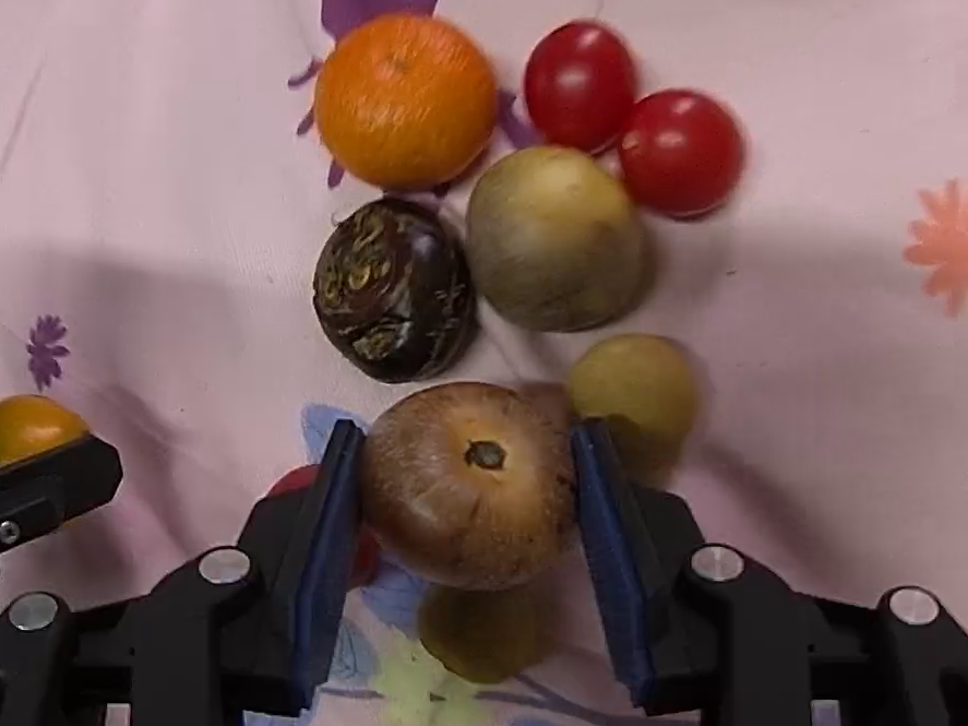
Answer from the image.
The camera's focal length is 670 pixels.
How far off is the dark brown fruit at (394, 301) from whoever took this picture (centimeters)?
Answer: 14.9 cm.
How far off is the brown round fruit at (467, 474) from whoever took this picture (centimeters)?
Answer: 11.3 cm.
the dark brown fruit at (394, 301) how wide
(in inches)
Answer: 1.7 in.
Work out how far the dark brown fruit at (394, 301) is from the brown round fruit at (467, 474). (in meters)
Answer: 0.049 m.
